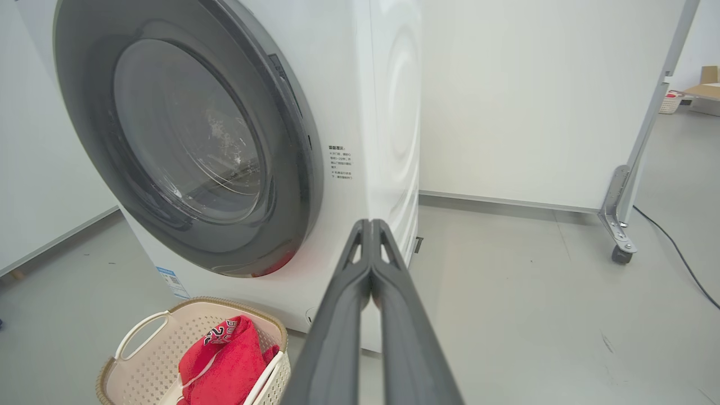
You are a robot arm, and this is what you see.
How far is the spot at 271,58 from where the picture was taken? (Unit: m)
0.291 m
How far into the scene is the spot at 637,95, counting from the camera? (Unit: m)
0.609 m
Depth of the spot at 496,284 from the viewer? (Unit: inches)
28.5 in
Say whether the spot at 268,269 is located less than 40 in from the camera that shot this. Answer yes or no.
yes
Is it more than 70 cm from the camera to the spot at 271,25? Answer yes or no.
no
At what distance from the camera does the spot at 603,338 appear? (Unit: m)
0.566 m
